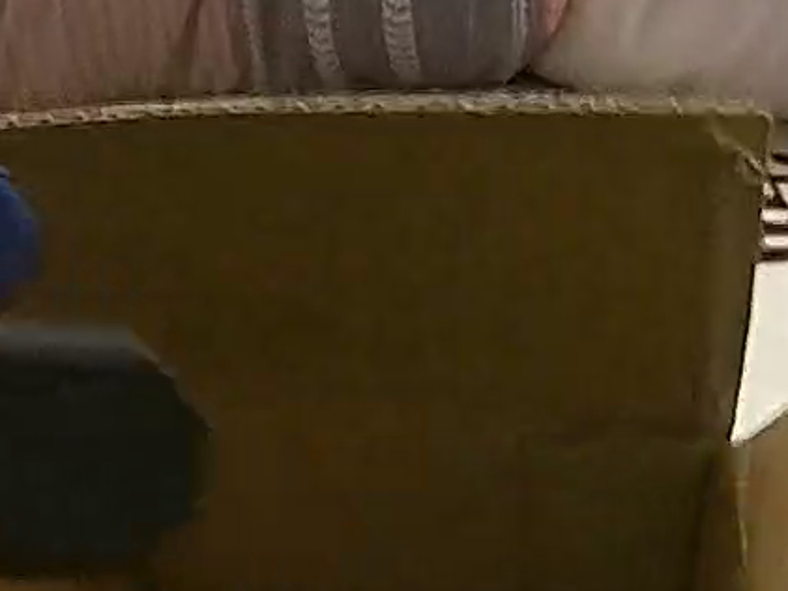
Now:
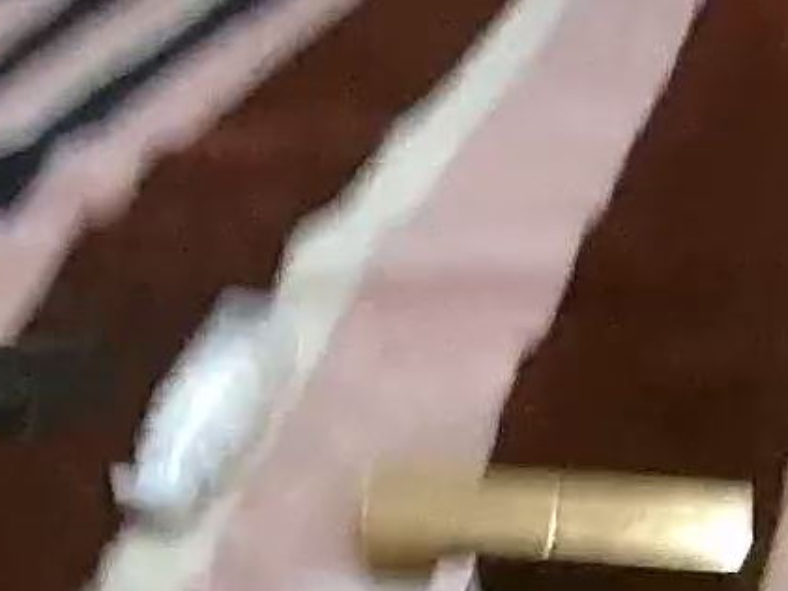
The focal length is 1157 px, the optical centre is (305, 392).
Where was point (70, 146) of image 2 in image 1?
out of view
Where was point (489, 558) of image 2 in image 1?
out of view
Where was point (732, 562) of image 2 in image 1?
out of view
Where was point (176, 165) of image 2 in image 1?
out of view
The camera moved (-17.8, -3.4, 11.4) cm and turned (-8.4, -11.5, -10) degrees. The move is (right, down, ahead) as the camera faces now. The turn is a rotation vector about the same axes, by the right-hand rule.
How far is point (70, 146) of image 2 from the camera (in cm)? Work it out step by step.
Same point in image 1: out of view, so can't triangulate
Depth ≈ 41.2 cm
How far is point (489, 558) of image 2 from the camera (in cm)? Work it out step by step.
Same point in image 1: out of view, so can't triangulate
Depth ≈ 26.3 cm
